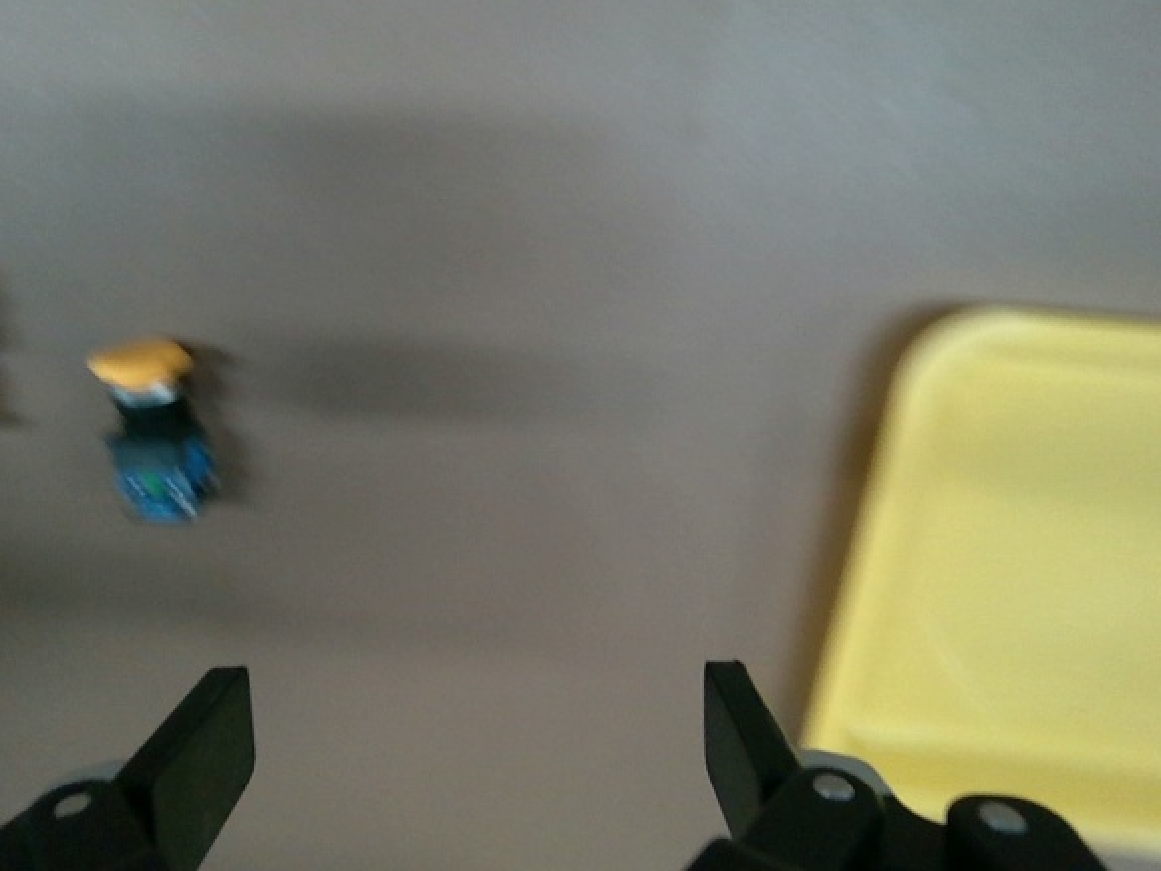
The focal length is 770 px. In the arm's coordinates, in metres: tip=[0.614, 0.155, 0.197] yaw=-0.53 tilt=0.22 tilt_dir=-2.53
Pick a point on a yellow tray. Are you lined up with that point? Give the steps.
Yellow tray: pixel (1002, 553)
Spot straight below the gripper: (542, 391)
Error right in the image ≈ 0.220 m
Error up in the image ≈ -0.079 m
Image right, in the arm's axes = (cos(yaw), sin(yaw)) = (cos(-0.53), sin(-0.53)) = (0.863, -0.506)
Image up, in the arm's axes = (-sin(yaw), cos(yaw)) = (0.506, 0.863)
Move = error right × image right + error up × image up = 0.220 × (0.863, -0.506) + (-0.079) × (0.506, 0.863) = (0.150, -0.179) m
Target = tip + move = (0.614, 0.155) + (0.150, -0.179) = (0.764, -0.024) m
Distance to move = √(0.150² + (-0.179)²) = 0.234 m
Lined up (within 0.02 m)? 0.234 ≥ 0.02, so no
